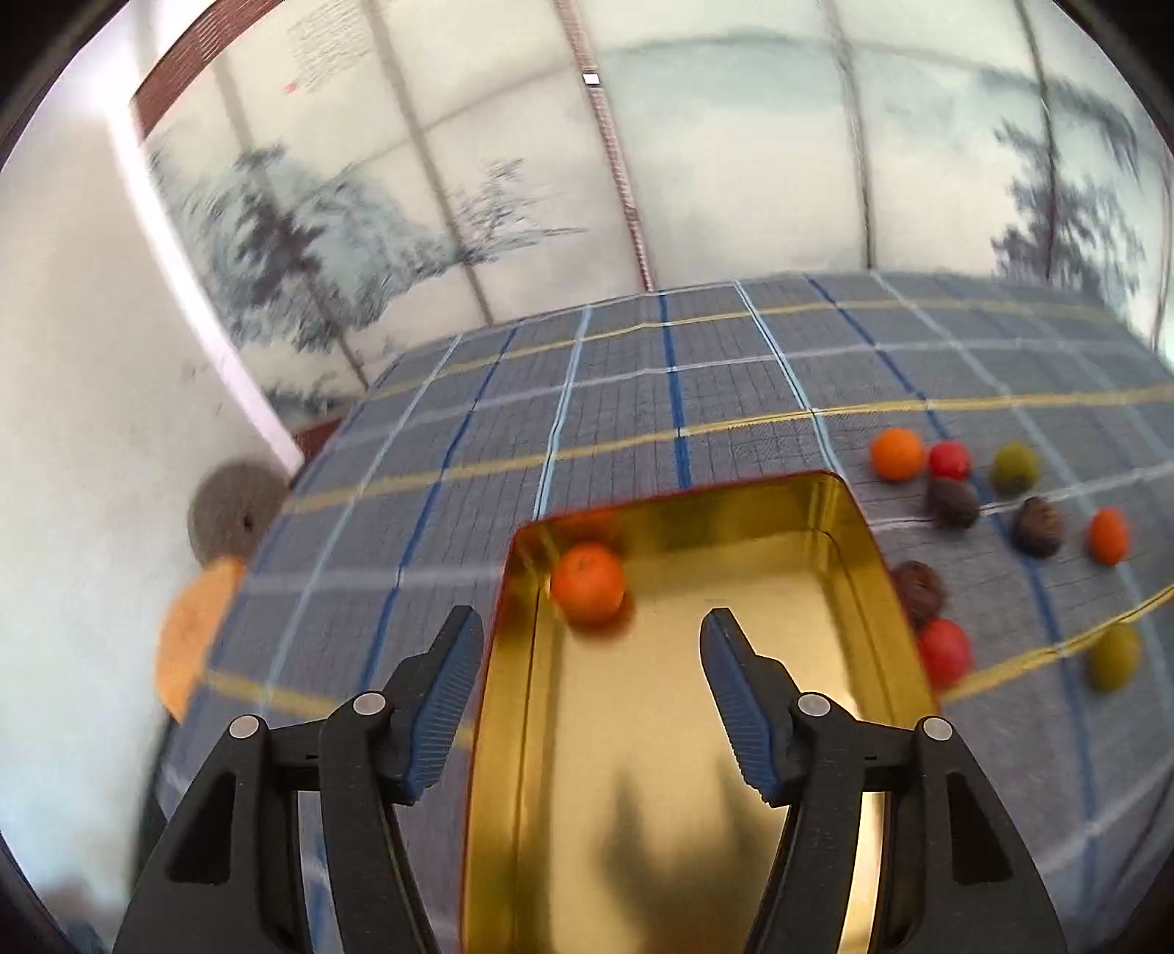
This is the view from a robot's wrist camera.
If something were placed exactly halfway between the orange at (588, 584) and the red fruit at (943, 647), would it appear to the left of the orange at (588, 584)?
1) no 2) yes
1

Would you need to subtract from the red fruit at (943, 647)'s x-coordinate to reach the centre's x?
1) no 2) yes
2

